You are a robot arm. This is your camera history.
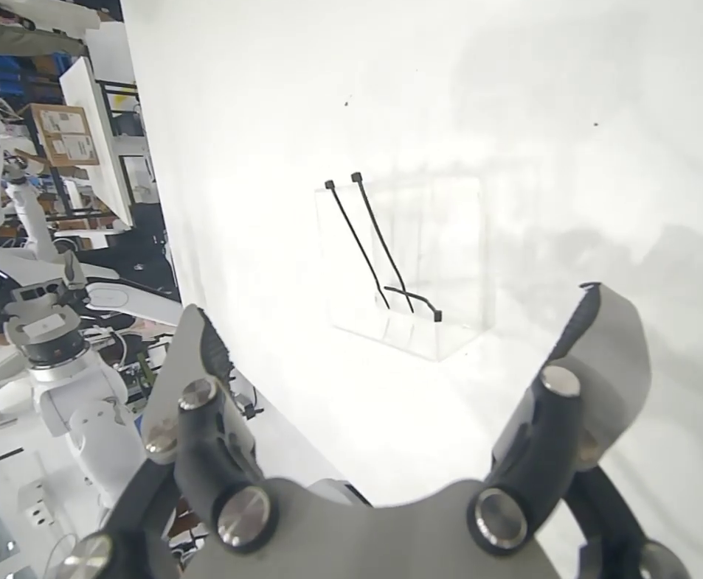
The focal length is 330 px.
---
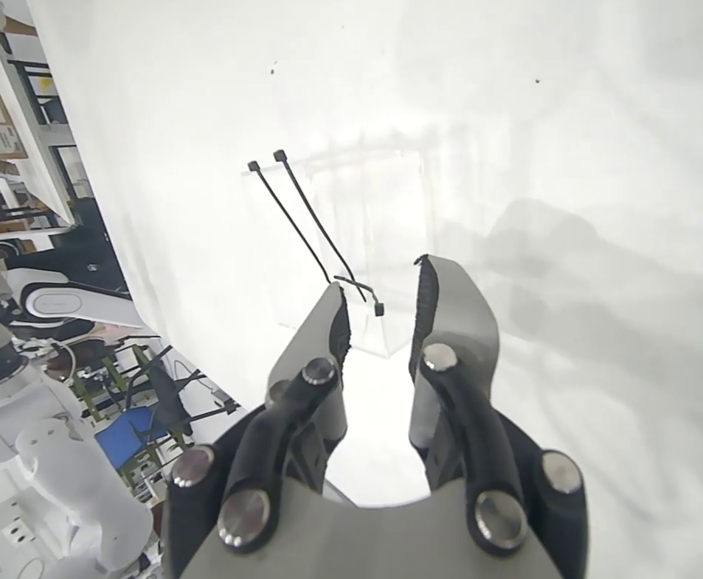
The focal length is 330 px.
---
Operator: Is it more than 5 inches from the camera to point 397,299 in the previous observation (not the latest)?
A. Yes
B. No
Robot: A
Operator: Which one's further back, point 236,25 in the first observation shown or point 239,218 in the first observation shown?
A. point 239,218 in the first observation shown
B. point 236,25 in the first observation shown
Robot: A
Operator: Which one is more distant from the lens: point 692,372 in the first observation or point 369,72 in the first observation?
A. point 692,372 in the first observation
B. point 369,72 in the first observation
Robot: B
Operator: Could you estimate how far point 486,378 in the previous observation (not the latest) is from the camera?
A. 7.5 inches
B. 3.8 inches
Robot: A
